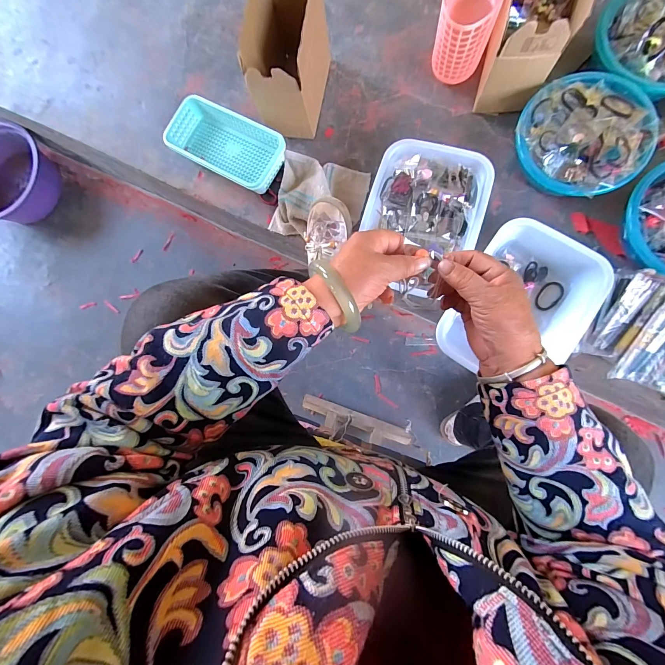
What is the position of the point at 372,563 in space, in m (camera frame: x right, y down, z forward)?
(0.021, 0.118, 0.159)

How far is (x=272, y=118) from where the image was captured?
0.627 meters

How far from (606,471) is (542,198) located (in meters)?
0.579

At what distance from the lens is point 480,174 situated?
58.9cm

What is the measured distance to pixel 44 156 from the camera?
0.899 meters

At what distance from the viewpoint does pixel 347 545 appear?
0.158 meters

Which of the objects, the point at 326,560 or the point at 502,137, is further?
the point at 502,137

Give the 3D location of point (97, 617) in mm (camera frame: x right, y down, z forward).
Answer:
(-102, 123, 134)

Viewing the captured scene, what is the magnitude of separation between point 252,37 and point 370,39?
0.313 meters

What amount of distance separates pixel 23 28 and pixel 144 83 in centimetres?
39.3

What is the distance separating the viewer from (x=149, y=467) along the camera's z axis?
228 millimetres

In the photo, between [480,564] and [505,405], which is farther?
[505,405]

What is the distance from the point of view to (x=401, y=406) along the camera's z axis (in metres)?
0.818

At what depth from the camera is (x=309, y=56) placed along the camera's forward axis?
573mm

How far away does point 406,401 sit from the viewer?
0.820 meters

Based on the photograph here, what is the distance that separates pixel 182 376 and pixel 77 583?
0.440 feet

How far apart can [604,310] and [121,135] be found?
44.20 inches

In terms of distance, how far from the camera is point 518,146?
0.590 metres

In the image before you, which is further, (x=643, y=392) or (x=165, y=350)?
(x=643, y=392)

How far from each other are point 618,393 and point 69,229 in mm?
1474

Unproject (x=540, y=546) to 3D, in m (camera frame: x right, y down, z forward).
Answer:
(0.194, 0.200, 0.290)

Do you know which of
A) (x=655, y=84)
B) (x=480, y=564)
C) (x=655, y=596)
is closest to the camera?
(x=480, y=564)

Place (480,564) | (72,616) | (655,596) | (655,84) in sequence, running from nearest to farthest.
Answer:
(72,616) < (480,564) < (655,596) < (655,84)
